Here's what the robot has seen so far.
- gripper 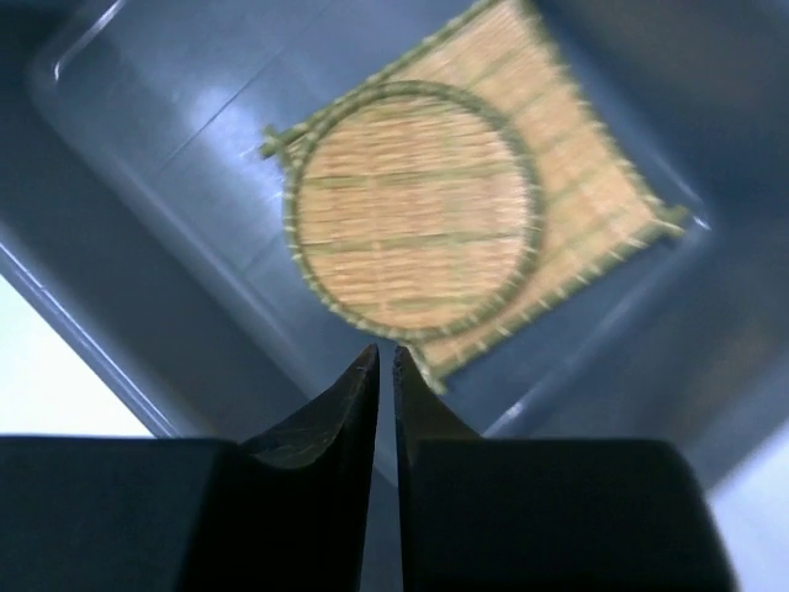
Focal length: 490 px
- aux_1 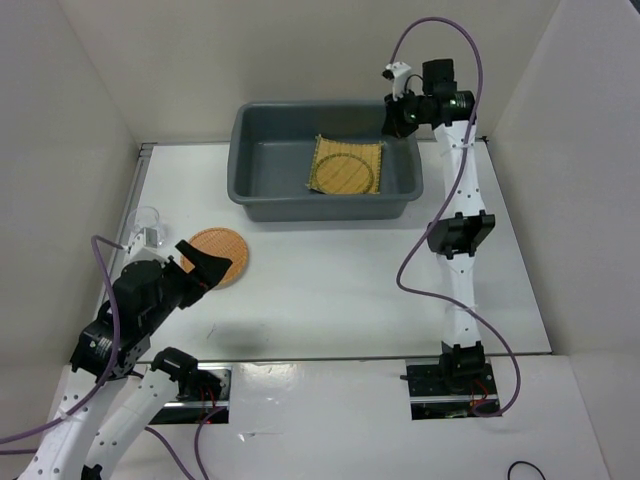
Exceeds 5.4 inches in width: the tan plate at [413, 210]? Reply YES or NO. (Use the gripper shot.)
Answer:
YES
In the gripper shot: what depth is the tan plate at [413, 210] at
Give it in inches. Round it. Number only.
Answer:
14
